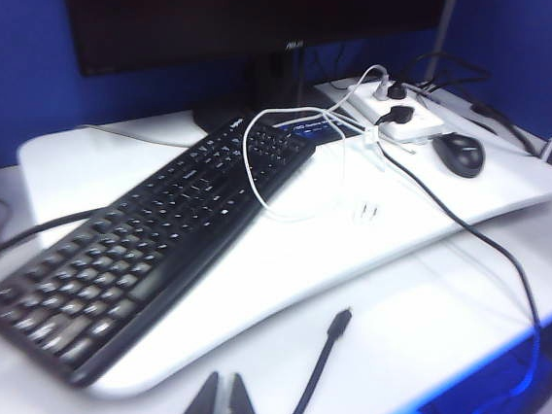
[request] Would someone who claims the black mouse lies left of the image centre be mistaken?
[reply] yes
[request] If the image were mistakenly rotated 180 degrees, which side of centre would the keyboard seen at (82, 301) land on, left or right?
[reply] right
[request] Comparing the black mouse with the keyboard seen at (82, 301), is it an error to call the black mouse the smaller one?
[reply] no
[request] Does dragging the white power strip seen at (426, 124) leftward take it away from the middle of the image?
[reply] no
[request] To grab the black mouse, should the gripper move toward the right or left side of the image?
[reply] right
